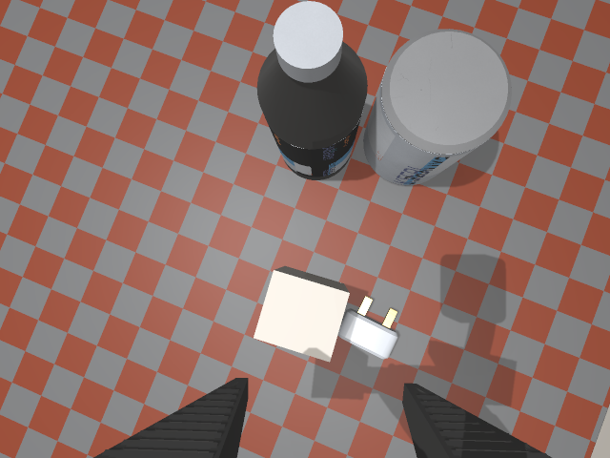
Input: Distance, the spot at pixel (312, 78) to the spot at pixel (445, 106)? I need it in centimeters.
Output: 9
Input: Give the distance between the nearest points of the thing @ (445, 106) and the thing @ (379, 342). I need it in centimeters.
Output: 10
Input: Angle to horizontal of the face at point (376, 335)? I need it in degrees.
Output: 0
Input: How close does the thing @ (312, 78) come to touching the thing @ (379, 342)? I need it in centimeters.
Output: 10
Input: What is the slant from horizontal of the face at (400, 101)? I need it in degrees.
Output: 0
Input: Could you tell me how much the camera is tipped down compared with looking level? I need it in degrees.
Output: 85
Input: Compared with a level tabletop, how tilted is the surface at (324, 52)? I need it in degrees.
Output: 0
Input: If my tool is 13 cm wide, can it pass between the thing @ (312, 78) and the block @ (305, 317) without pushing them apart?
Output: No
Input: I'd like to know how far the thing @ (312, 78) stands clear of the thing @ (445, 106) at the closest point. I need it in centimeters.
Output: 1
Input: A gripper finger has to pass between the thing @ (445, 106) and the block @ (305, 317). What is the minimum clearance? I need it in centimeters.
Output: 9
